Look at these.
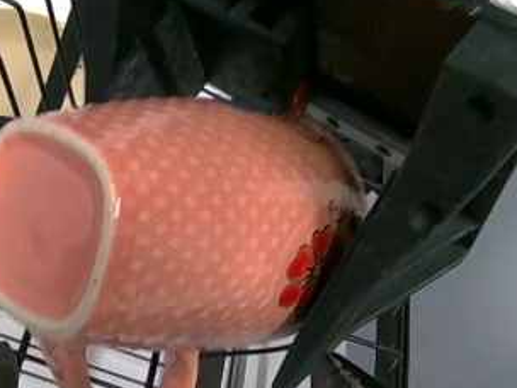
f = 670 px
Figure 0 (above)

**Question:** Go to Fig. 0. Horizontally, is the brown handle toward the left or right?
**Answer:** Left

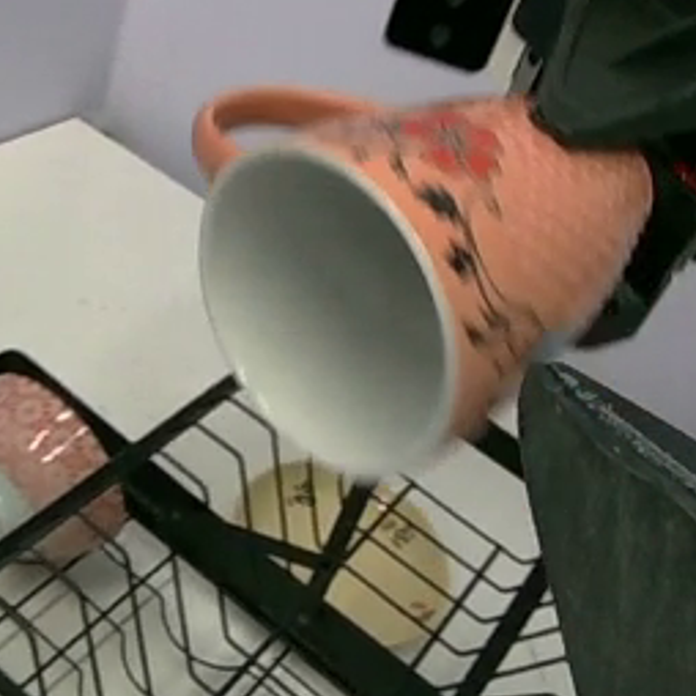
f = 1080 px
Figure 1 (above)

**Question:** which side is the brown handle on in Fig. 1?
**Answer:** Left

